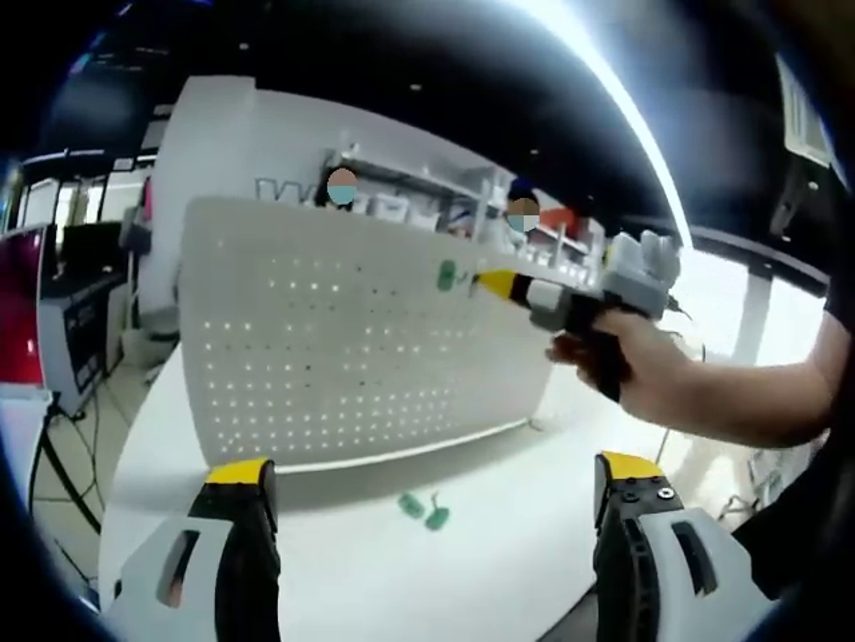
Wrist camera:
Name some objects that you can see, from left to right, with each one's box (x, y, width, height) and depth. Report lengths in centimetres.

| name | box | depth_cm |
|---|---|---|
| white pegboard | [180, 197, 376, 270] | 31.9 |
| metal shelf | [338, 152, 143, 49] | 249.8 |
| green plastic part | [398, 492, 27, 27] | 34.4 |
| green plastic part | [425, 494, 25, 37] | 33.9 |
| green plastic part | [437, 259, 20, 33] | 39.5 |

